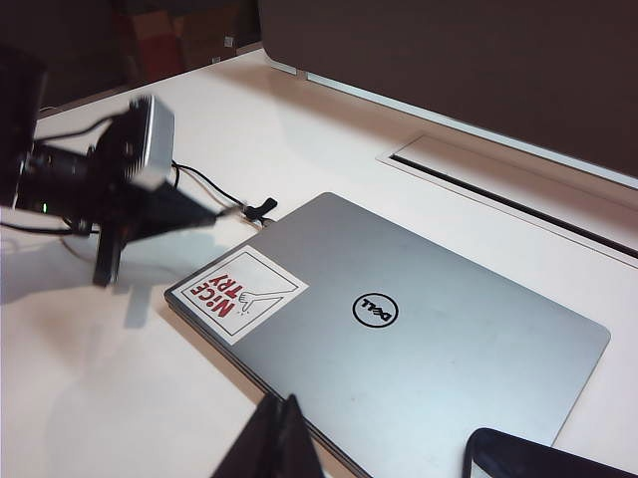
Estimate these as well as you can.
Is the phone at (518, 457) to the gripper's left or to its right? right
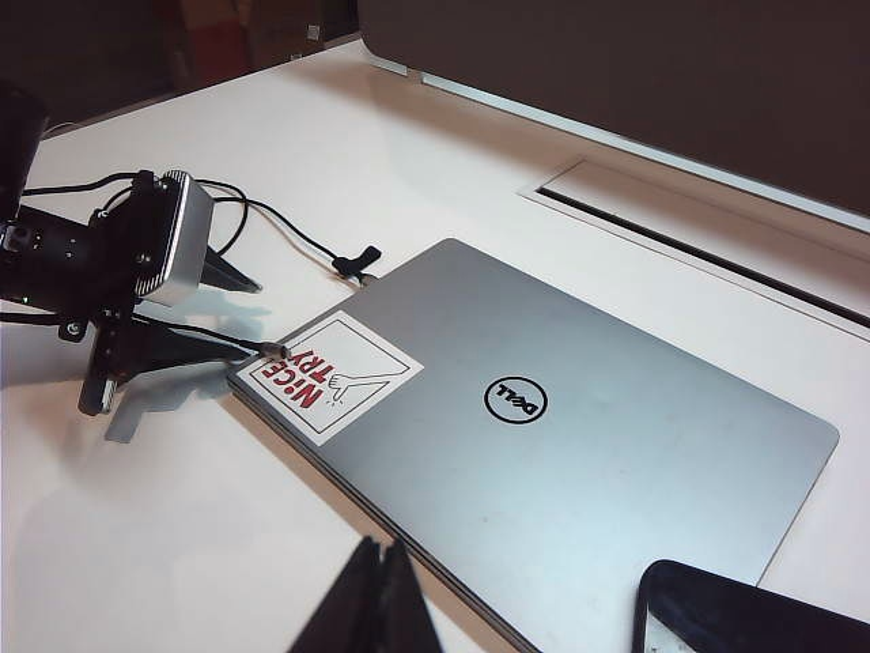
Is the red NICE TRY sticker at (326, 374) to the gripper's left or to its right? left
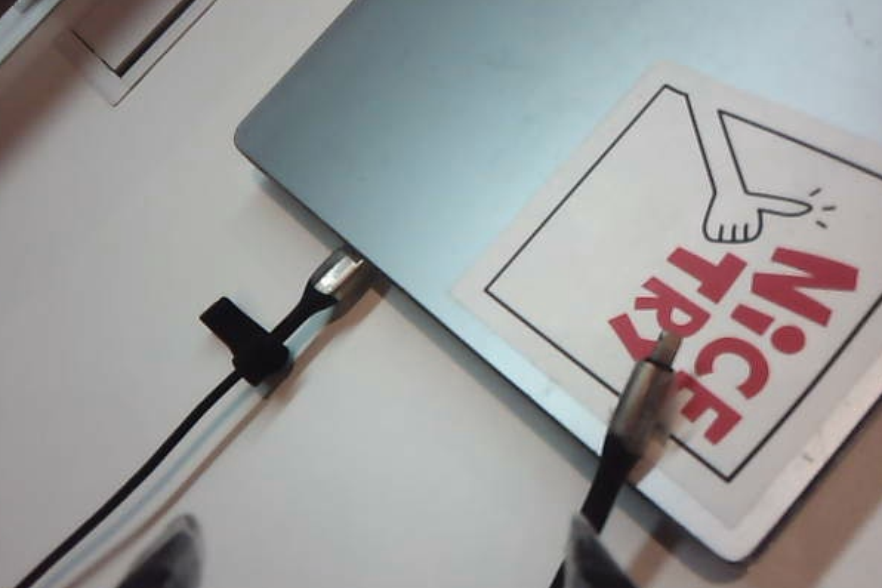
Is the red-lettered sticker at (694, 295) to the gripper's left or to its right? right
